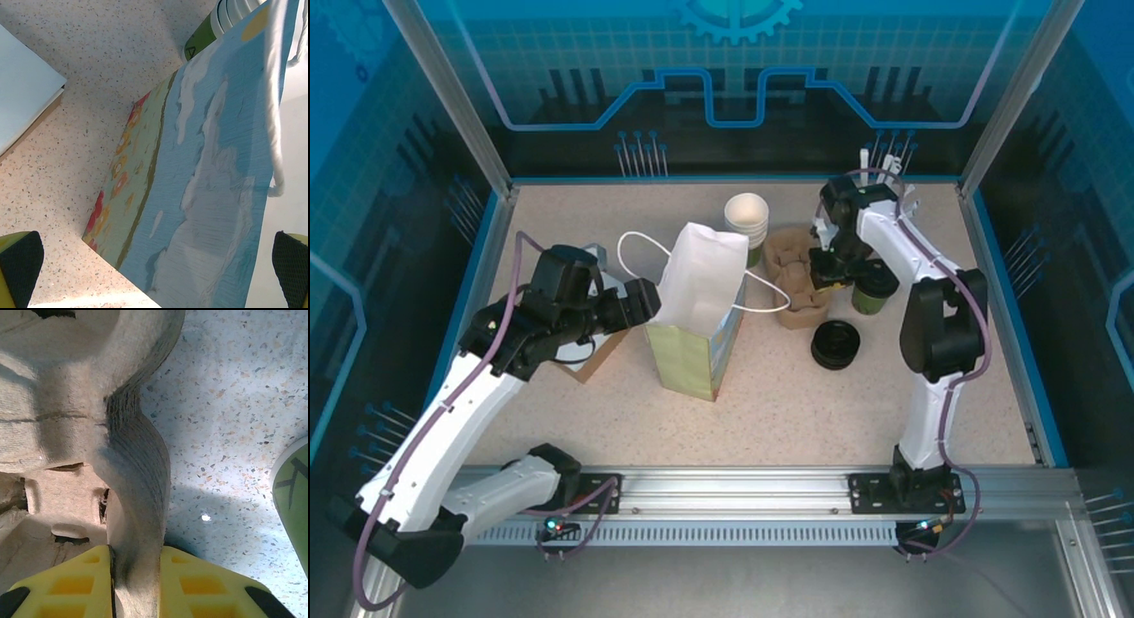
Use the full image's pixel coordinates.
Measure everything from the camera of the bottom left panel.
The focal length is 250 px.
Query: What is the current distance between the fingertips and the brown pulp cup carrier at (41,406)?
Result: That's about 6.2 cm.
